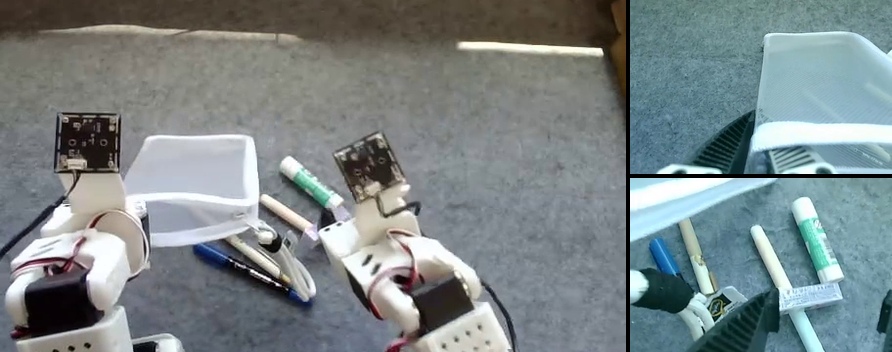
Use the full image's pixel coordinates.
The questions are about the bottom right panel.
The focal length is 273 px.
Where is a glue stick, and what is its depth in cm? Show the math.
Pixel: (816, 241)
Edge pixels: (798, 198), (833, 281)
Size in the image = √((833 − 798)² + (281 − 198)²) = 90 px
Physical size ≈ 8.3 cm
Depth = focal length × physical size / size in the image = 273 × 8.3 / 90 = 25.2 cm
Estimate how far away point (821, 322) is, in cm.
22.6
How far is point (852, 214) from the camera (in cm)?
26.2
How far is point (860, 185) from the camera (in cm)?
27.4
